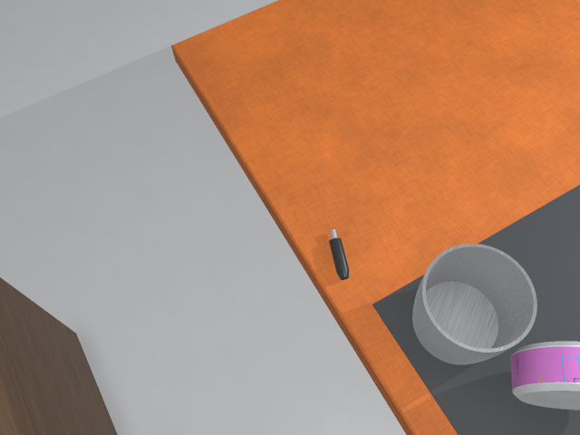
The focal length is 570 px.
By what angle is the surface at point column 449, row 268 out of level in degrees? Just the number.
85
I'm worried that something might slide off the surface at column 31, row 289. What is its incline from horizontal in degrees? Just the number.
0
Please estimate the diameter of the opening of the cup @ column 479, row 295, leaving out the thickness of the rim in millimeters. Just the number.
81
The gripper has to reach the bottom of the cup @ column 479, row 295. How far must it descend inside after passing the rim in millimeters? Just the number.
68
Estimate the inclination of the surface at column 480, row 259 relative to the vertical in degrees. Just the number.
2
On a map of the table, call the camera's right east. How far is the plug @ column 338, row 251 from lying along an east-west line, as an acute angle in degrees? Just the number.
79
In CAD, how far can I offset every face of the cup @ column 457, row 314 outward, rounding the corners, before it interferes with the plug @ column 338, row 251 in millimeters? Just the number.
61
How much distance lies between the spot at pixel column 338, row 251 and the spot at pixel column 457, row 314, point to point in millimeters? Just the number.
117
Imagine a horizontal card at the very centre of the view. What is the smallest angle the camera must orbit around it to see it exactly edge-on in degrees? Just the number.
64
